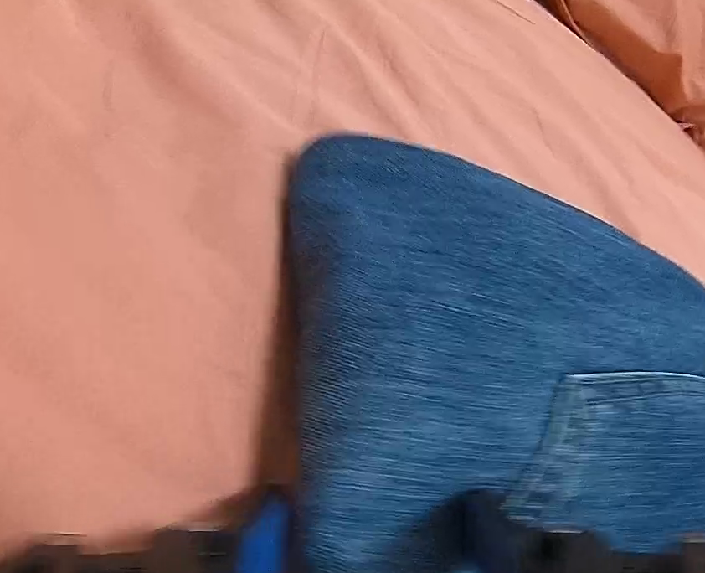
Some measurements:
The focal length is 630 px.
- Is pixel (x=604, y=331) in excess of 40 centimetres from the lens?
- no
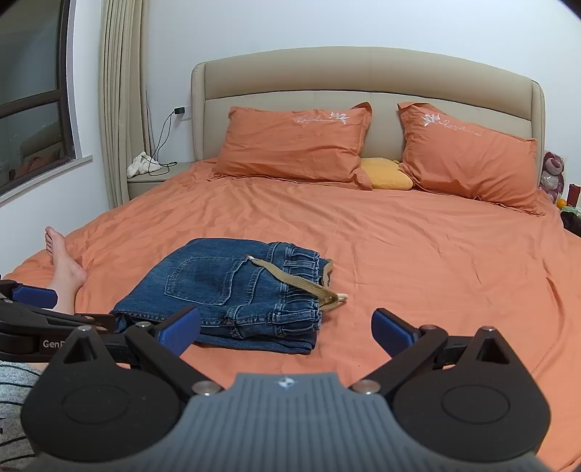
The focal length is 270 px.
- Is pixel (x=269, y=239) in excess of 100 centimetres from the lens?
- no
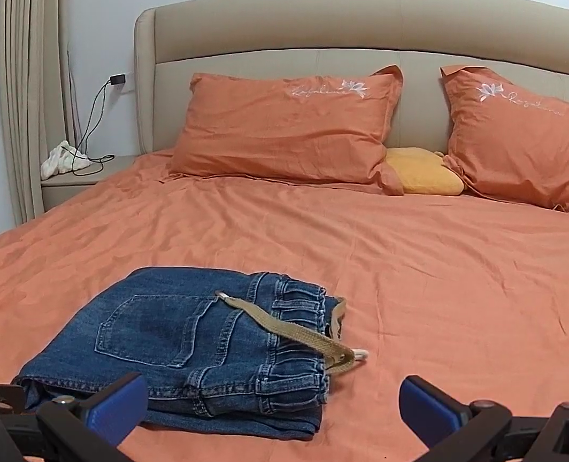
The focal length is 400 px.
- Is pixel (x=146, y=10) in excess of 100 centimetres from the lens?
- yes
